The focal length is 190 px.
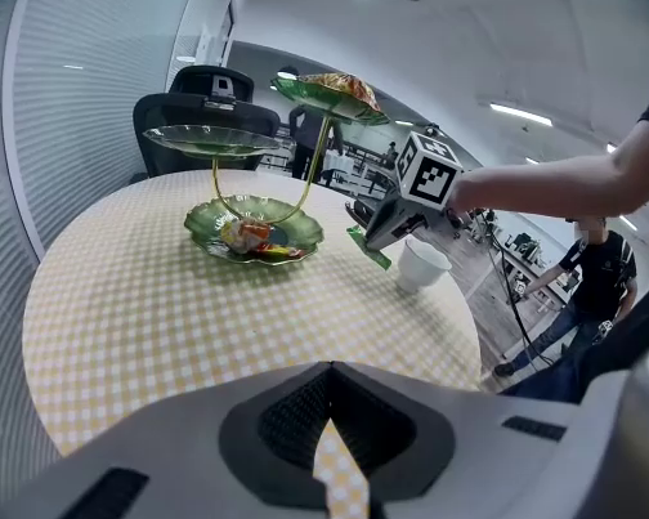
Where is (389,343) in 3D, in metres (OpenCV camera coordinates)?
(0.098, 0.126, 0.267)

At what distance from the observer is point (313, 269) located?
1.177 feet

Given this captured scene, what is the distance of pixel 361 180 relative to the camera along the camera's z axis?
3880 mm

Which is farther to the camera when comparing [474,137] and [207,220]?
[474,137]

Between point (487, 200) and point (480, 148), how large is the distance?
5.874m

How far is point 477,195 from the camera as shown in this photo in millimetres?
231

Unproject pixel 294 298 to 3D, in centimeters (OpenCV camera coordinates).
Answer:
(-4.6, 5.9, 28.9)

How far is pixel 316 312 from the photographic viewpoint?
279mm

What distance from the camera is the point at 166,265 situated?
25.9 cm

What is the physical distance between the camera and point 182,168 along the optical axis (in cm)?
62.4

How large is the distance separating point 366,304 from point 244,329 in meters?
0.199

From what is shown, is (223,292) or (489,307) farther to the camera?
(489,307)

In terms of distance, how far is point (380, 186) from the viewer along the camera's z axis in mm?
3933

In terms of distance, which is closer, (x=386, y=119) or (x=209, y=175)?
(x=386, y=119)

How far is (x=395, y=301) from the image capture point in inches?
13.79

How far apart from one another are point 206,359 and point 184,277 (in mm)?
139

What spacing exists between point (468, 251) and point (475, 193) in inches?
175.17

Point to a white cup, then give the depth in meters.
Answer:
[420, 264], 0.343 meters
